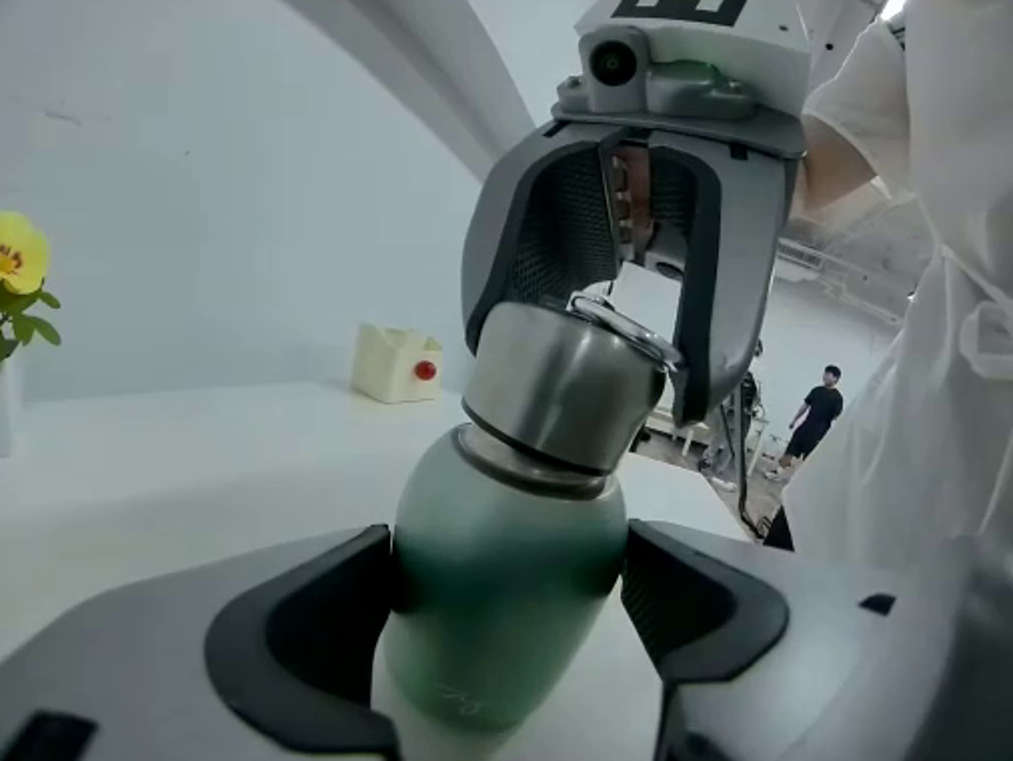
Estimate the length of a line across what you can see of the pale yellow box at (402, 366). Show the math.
True span: about 15.5 cm
Endpoints: (353, 359), (442, 372)
Span in pixels = sqrt((442 - 353)^2 + (372 - 359)^2) = 90 px
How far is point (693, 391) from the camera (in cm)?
7.0
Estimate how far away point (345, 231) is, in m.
0.514
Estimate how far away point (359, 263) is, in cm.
56.9
